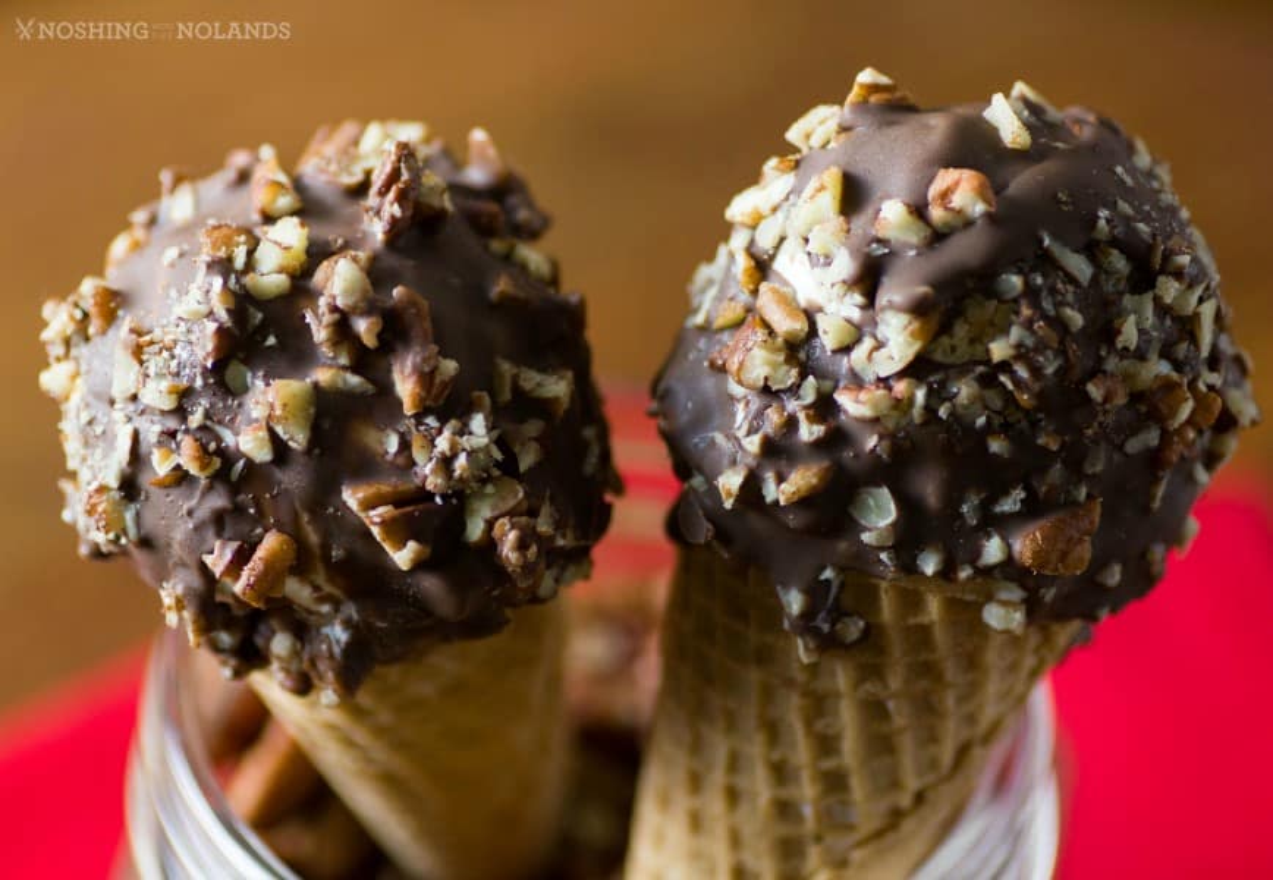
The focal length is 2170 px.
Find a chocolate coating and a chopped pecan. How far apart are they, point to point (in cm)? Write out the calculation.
Chocolate coating: pixel (954, 361), depth ≈ 23.0 cm
Chopped pecan: pixel (418, 357), depth ≈ 23.2 cm
Difference across the image ≈ 5.7 cm
Depth difference = 23.2 − 23.0 = 0.2 cm
Total distance = √(difference across the image² + depth difference²) = √(5.7² + 0.2²) = 5.7 cm
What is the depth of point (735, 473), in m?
0.239
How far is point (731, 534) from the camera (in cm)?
24.6
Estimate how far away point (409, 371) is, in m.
0.231
